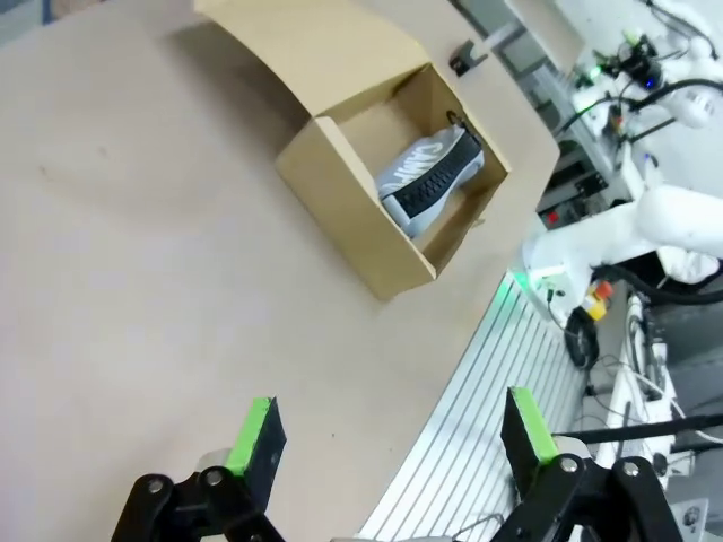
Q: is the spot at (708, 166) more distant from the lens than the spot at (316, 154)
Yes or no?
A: yes
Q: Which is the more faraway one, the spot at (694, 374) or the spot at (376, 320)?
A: the spot at (694, 374)
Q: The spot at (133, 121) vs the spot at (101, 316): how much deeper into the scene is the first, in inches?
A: 2.0 in
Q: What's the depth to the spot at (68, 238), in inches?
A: 10.6 in
